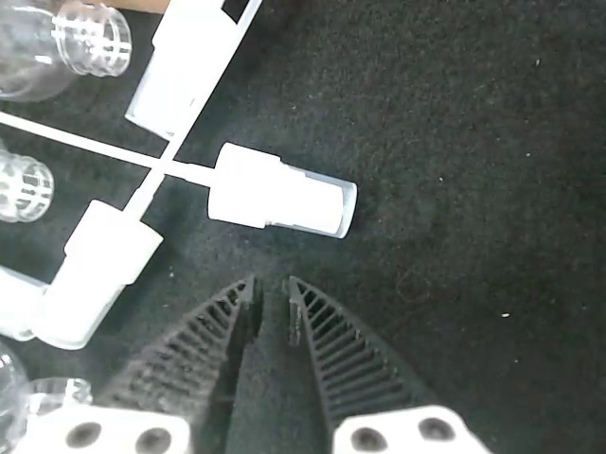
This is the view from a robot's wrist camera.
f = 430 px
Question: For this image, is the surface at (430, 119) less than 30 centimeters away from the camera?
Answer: Yes.

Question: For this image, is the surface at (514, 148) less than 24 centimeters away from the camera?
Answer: Yes.

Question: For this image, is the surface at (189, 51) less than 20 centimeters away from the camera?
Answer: Yes.

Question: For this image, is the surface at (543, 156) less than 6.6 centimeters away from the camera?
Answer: No.

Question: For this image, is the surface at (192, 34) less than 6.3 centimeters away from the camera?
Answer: No.

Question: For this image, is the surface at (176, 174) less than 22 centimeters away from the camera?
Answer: Yes.

